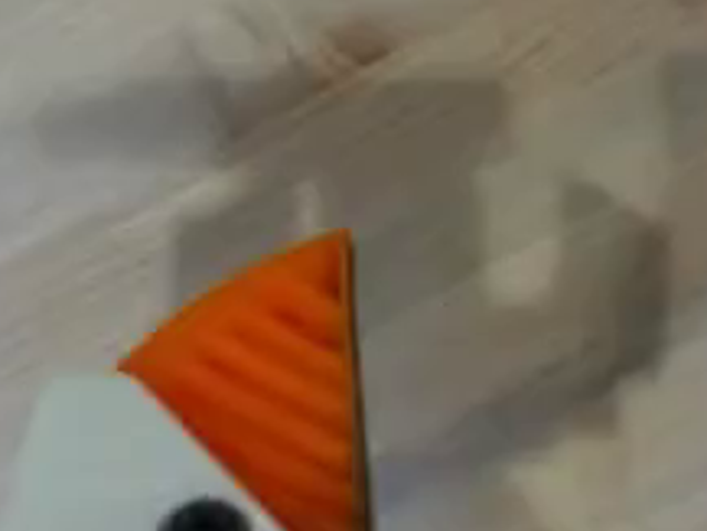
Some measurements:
The camera sees the point at (298, 92) at a depth of 45.7 cm.
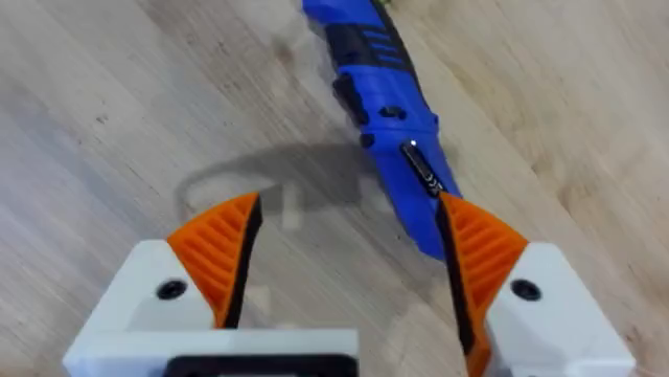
The camera sees the point at (584, 243) at a depth of 31.8 cm.
